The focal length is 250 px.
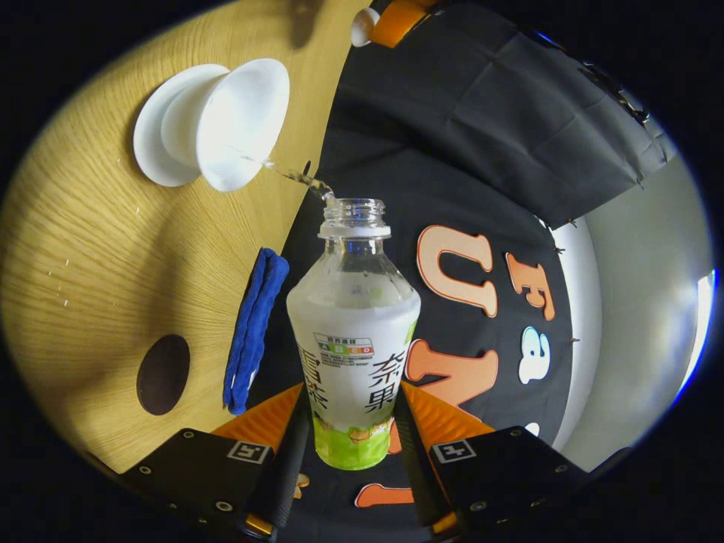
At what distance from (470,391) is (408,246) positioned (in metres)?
0.56

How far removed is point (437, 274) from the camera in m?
0.73

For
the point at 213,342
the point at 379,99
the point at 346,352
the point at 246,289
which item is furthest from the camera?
the point at 379,99

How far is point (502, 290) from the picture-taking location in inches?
32.31

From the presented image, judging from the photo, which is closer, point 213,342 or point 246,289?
point 213,342

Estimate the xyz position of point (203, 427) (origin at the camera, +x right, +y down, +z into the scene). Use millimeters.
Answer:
(-270, 307, 262)

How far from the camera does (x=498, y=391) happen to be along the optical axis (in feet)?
2.12

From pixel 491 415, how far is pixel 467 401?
0.15 meters

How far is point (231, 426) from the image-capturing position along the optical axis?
74 millimetres

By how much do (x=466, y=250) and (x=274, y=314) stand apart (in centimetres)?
66.5

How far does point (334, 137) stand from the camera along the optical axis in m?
0.73

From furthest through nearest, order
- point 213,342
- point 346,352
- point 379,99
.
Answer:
point 379,99 → point 213,342 → point 346,352

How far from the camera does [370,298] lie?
8.6cm

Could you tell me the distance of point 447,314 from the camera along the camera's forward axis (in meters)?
0.69

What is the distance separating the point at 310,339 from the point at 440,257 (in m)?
0.72

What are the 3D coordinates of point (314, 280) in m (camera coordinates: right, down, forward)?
(-0.018, 0.004, 0.094)

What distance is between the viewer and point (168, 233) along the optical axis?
0.13 meters

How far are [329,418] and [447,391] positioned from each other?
64.6cm

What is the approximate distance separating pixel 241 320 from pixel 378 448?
36.5cm

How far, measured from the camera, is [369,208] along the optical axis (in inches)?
3.65

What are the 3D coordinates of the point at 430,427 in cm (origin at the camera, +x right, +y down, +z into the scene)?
(3.1, 7.6, 8.1)

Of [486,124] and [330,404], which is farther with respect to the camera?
[486,124]

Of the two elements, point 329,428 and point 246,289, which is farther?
point 246,289
